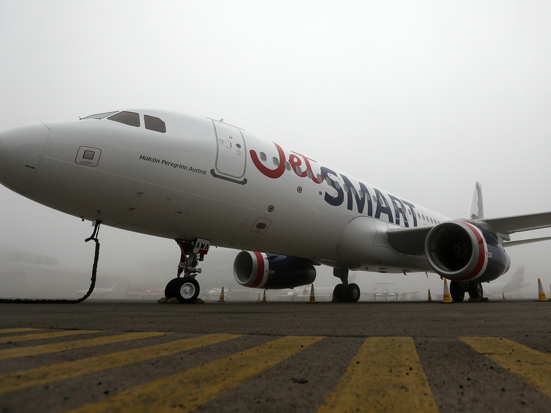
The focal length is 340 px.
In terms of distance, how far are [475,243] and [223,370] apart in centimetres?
745

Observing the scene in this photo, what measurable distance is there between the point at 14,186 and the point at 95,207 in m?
1.10

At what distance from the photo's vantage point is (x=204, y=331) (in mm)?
2771

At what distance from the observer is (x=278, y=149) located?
24.9 feet

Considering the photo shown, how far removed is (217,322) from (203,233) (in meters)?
3.44

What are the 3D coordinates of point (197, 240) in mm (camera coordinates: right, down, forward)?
(-1584, 693, 6895)

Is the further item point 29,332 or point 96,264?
point 96,264

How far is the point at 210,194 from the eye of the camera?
6172mm

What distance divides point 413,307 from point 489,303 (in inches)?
128

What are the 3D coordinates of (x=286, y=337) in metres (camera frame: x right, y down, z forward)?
(0.08, 0.96, 2.47)

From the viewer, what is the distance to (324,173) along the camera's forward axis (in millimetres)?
8349

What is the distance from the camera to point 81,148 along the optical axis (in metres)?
5.20

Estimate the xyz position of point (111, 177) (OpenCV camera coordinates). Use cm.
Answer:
(-259, -46, 537)

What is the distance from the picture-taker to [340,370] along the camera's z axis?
1450 mm

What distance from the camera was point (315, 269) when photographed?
11519 mm

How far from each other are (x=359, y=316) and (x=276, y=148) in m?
4.39

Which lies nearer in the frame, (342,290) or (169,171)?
(169,171)

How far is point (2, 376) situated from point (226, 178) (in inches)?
208

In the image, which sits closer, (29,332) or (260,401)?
(260,401)

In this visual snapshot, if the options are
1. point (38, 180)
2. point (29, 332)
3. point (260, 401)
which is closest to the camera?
point (260, 401)

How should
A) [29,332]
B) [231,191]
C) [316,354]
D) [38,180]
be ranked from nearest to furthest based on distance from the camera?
[316,354] → [29,332] → [38,180] → [231,191]

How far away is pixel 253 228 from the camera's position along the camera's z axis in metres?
6.94

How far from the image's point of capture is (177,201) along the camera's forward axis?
19.4ft
